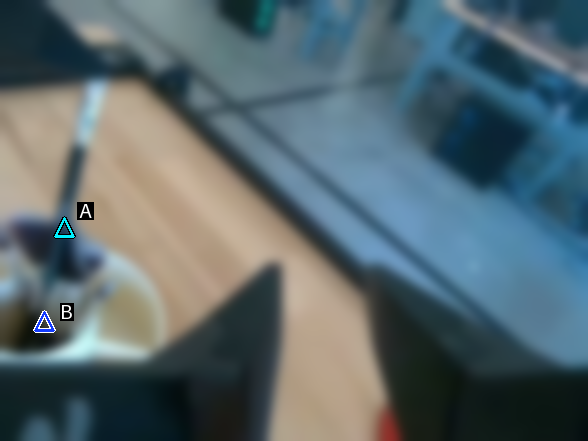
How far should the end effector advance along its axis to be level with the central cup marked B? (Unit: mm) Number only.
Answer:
118
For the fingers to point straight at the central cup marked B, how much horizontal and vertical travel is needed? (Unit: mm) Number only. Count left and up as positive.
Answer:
167, -95
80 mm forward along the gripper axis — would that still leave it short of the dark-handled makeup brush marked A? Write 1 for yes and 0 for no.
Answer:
1
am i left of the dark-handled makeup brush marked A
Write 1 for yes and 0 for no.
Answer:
0
